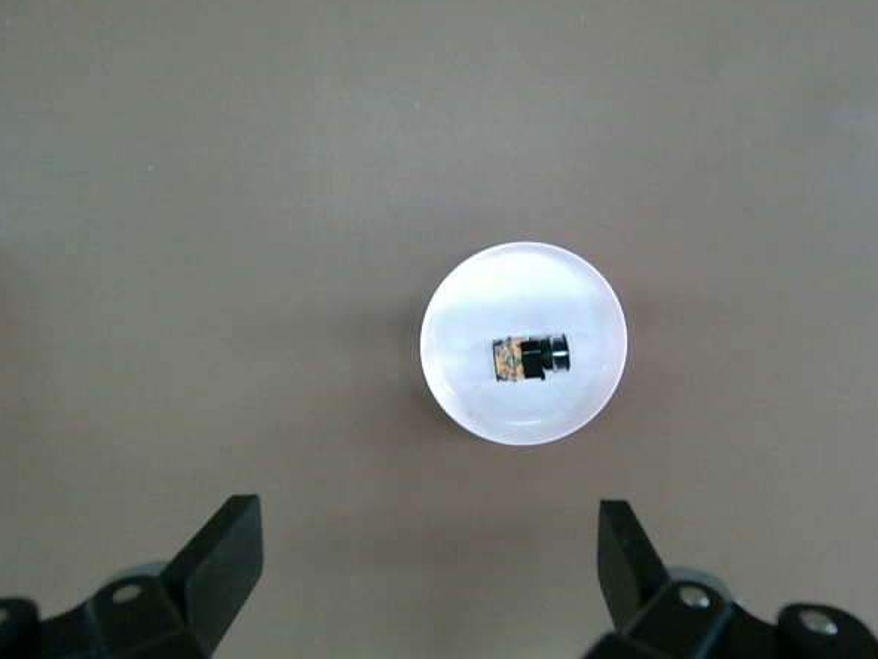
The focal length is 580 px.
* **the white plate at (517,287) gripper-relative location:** Right: 5 cm; up: 3 cm; forward: 36 cm.
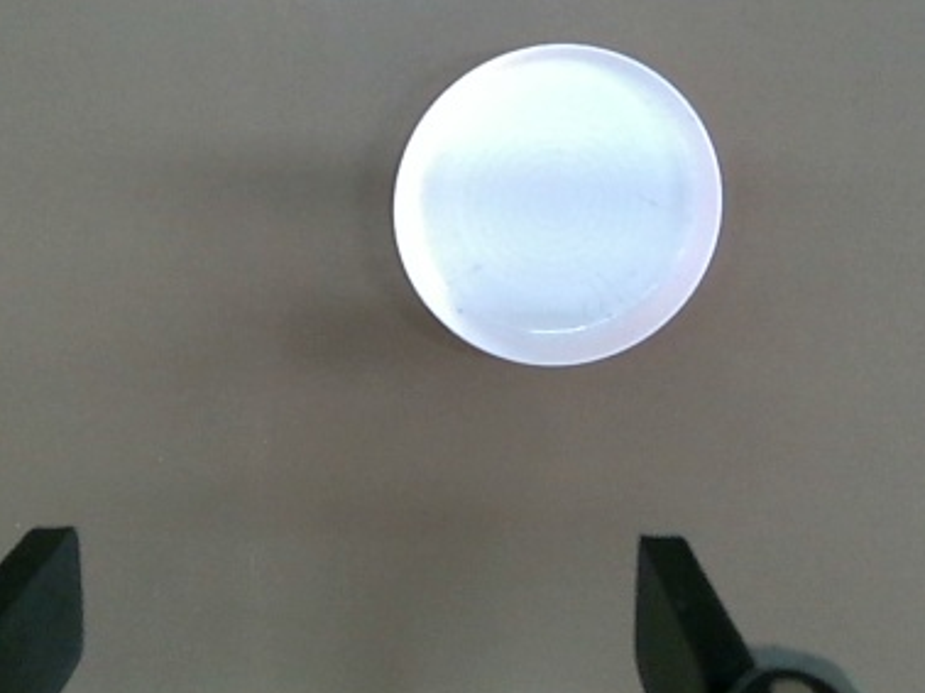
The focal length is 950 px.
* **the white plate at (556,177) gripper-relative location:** Right: 9 cm; up: 4 cm; forward: 39 cm.
